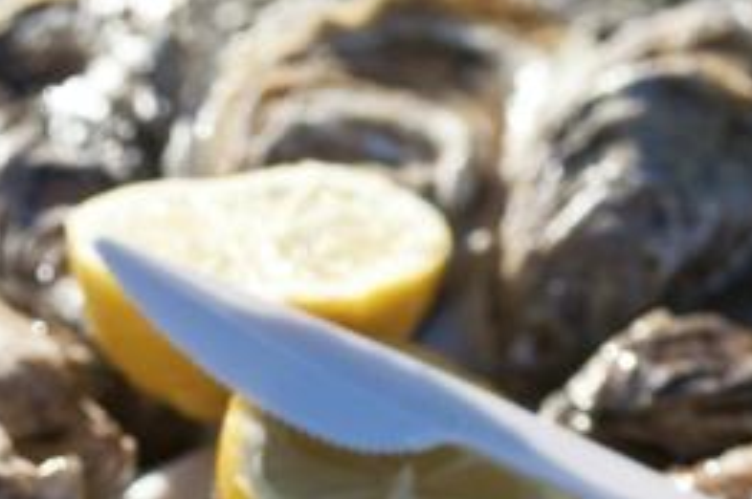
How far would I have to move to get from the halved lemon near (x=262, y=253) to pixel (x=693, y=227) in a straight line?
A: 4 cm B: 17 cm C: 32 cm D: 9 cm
D
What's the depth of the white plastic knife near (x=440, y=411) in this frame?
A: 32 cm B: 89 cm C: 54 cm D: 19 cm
C
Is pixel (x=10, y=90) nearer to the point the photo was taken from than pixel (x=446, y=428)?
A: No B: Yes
A
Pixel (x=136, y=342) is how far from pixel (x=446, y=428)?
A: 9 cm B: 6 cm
B
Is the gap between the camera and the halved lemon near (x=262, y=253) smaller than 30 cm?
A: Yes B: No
B
